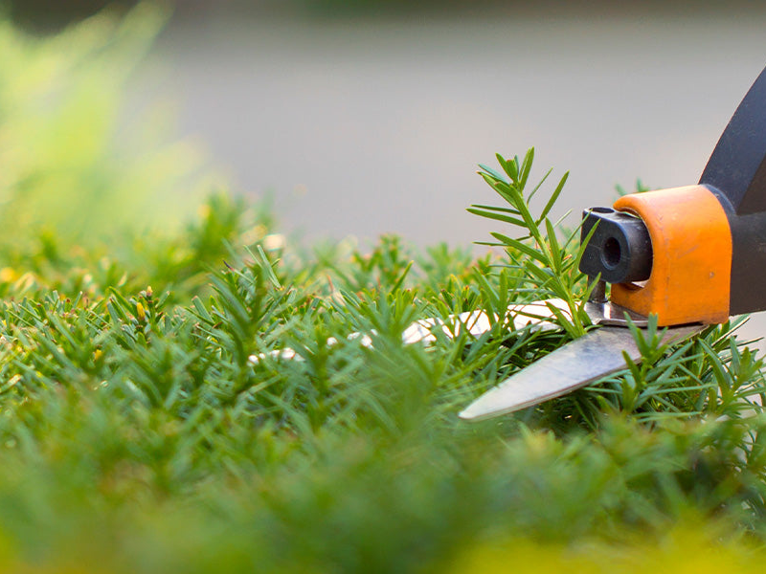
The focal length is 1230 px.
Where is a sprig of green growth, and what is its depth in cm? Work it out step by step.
Location: (535, 235)
Opposite edges: (499, 153), (579, 335)
Size in pixels = sqrt((579 - 499)^2 + (335 - 153)^2) = 199 px
True size ≈ 7.5 cm
Distance from the camera = focal length * true size / size in pixels = 1230 * 7.5 / 199 = 46.4 cm
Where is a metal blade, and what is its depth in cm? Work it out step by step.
Location: (566, 369)
Opposite edges: (457, 415), (698, 325)
Size in pixels = sqrt((698 - 457)^2 + (415 - 325)^2) = 257 px
True size ≈ 8.7 cm
Distance from the camera = focal length * true size / size in pixels = 1230 * 8.7 / 257 = 41.6 cm
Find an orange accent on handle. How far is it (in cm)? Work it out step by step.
Location: (681, 256)
Opposite edges: (679, 187), (681, 323)
Size in pixels = sqrt((681 - 679)^2 + (323 - 187)^2) = 136 px
True size ≈ 5.0 cm
Distance from the camera = focal length * true size / size in pixels = 1230 * 5.0 / 136 = 45.2 cm
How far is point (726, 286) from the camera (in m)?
0.459
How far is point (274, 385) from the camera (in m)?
0.411
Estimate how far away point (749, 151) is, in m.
0.464
